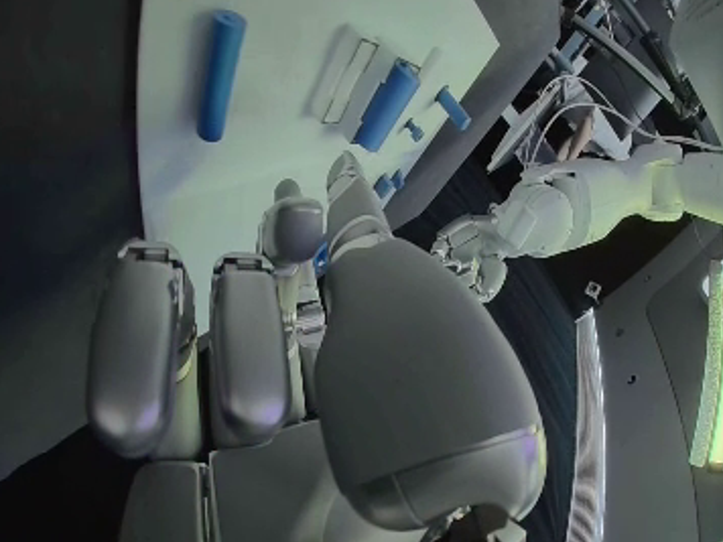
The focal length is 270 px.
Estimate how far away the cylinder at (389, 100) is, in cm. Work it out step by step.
Physical size: about 6.1 cm
Edge pixels: (361, 145), (411, 66)
Size in the image = sqrt((411 - 361)^2 + (145 - 66)^2) = 93 px
Depth = focal length * physical size / size in the image = 270 * 6.1 / 93 = 17.7 cm
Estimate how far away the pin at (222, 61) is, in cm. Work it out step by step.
Physical size: about 5.0 cm
Edge pixels: (211, 141), (230, 11)
Size in the image = sqrt((230 - 211)^2 + (141 - 11)^2) = 131 px
Depth = focal length * physical size / size in the image = 270 * 5.0 / 131 = 10.3 cm
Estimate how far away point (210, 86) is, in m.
0.101
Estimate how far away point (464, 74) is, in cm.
29.5
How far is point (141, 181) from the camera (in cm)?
12.0
